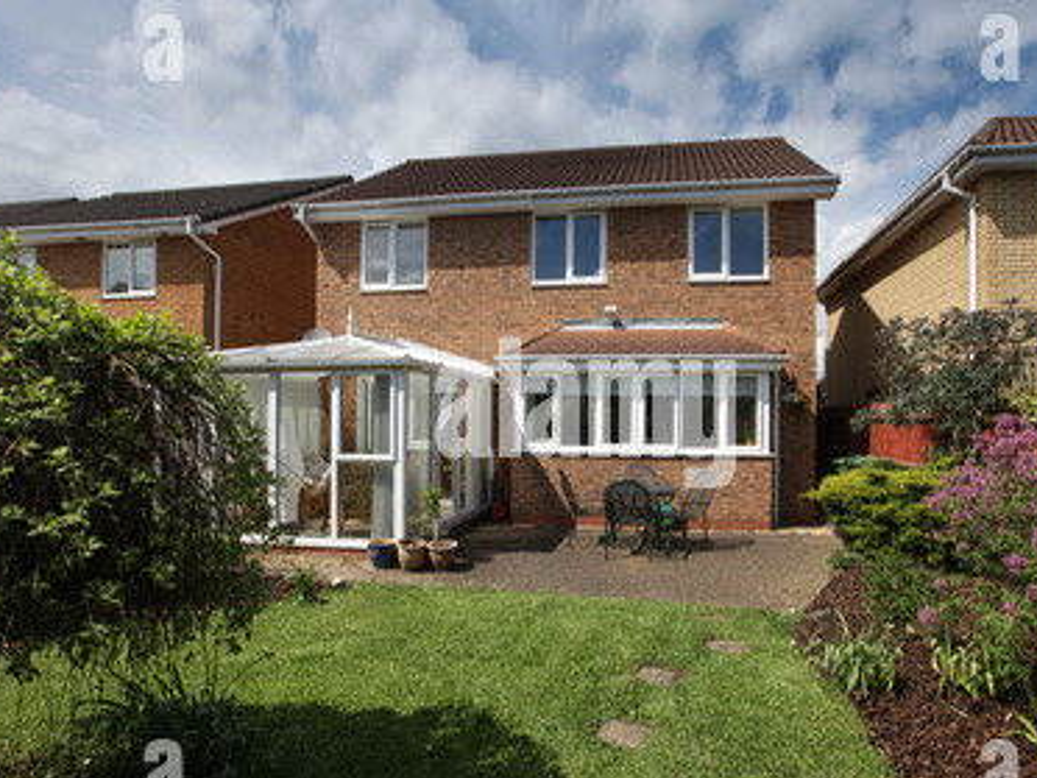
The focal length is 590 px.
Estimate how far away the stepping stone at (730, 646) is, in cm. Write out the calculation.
Edges: (706, 646), (749, 647)
Real size ≈ 37.6 cm
Size in pixels = √((749 - 706)² + (647 - 646)²) = 43 px
Depth = focal length · real size / size in pixels = 590 · 37.6 / 43 = 515.9 cm
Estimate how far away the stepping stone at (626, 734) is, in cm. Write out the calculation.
Edges: (599, 727), (647, 740)
Real size ≈ 30.7 cm
Size in pixels = √((647 - 599)² + (740 - 727)²) = 50 px
Depth = focal length · real size / size in pixels = 590 · 30.7 / 50 = 362.3 cm
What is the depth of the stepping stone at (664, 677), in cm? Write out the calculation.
Edges: (636, 672), (683, 678)
Real size ≈ 36.4 cm
Size in pixels = √((683 - 636)² + (678 - 672)²) = 47 px
Depth = focal length · real size / size in pixels = 590 · 36.4 / 47 = 456.9 cm
